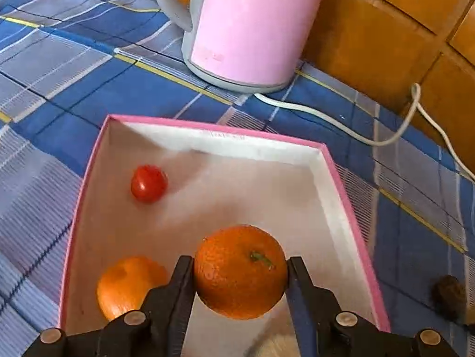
Turned a quarter turn clockwise, would the orange @ <240, 272> sit above the small tomato @ <149, 183> in the picture?
Answer:
no
In a selfie-style mirrored version of this photo, is the small tomato @ <149, 183> on the right side?
Answer:
yes
With depth measured from the camera, does `depth(the small tomato @ <149, 183>) < depth(the orange @ <240, 272>)` hold?
Answer:
no
If I tell someone to run a cable straight from the camera to one object, which needs more cable, the small tomato @ <149, 183> or the orange @ <240, 272>?
Answer:
the small tomato
